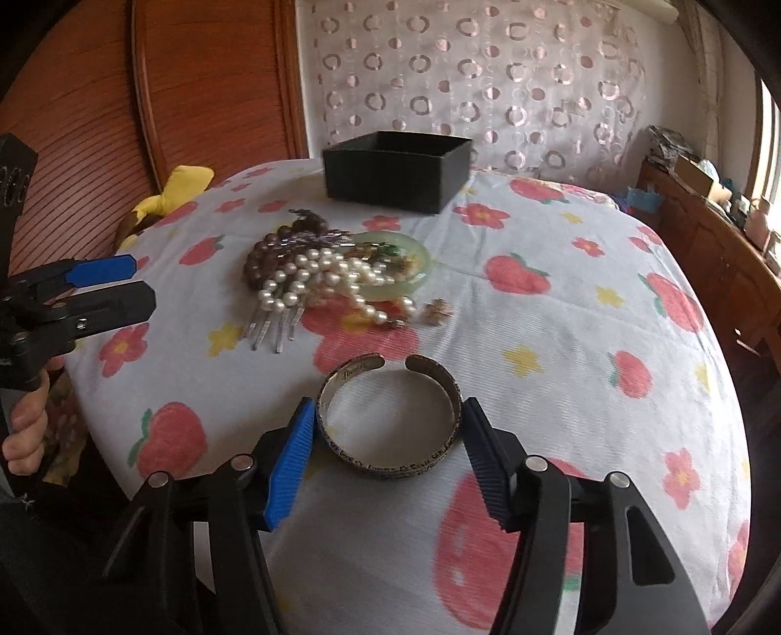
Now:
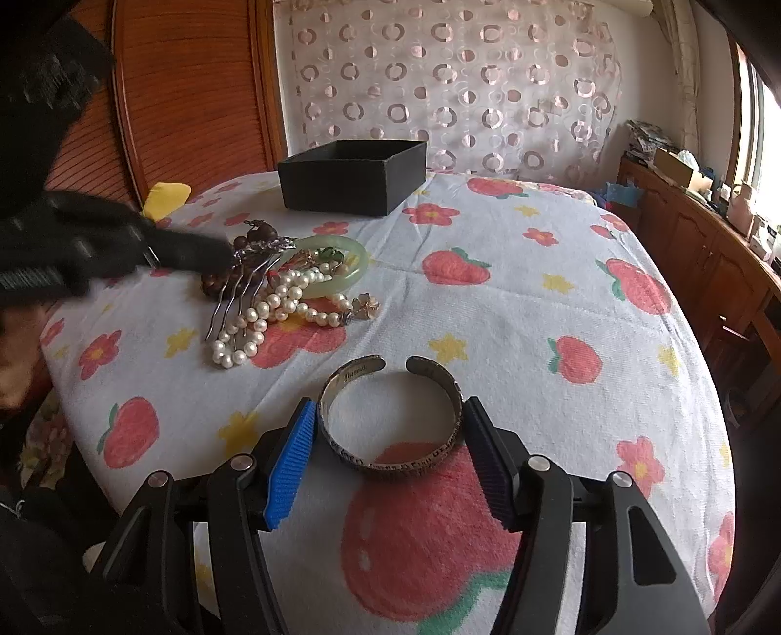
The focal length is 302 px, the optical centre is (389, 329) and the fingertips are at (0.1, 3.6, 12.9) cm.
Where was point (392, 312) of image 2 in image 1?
[463, 319]
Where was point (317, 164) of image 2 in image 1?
[367, 155]
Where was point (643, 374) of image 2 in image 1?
[684, 390]
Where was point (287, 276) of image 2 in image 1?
[342, 272]
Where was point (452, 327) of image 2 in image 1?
[524, 338]
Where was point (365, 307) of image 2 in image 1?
[436, 313]
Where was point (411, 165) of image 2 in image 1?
[460, 163]
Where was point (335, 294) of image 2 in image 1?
[400, 297]
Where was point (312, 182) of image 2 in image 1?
[361, 173]
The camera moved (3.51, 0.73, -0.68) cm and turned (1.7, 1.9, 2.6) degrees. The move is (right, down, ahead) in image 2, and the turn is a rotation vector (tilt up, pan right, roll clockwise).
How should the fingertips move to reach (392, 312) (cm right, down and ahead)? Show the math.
In image 1: (463, 319)
Lens distortion: small
Corrected for the turn = (463, 319) rotated by (-1.7, -1.9, -2.6) degrees = (452, 325)
Disparity in x = 452 − 392 = 60 px
Pixels from centre = 452 − 389 = 63 px
Depth = (focal length × move right − pixels from centre × move ahead) ÷ disparity = (302 × 3.51 − 63 × (-0.68)) ÷ 60 = (1060.02 − (-42.84)) ÷ 60 = 1102.86 ÷ 60 = 18.4 cm
Right of the camera = (x − centre x) × depth ÷ focal length = (392 − 389) × 18.4 ÷ 302 = 0.2 cm
Down from the camera = (y − centre y) × depth ÷ focal length = (312 − 329) × 18.4 ÷ 302 = -1.0 cm
Offset = (right, down, depth) − fingertips = (0.2, -1.0, 18.4) − (0.1, 3.6, 12.9) = (0.1, -4.6, 5.5) cm
Would the fingertips close on that exact spot? no
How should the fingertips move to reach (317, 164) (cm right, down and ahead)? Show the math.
In image 1: (367, 155)
Lens distortion: too large to triangulate
Depth ≈ 25.5 cm
Right of the camera ≈ -7.0 cm
Down from the camera ≈ -16.0 cm
Offset = (right, down, depth) − fingertips = (-7.0, -16.0, 25.5) − (0.1, 3.6, 12.9) = (-7.1, -19.6, 12.6) cm
Would the fingertips close on that exact spot? no
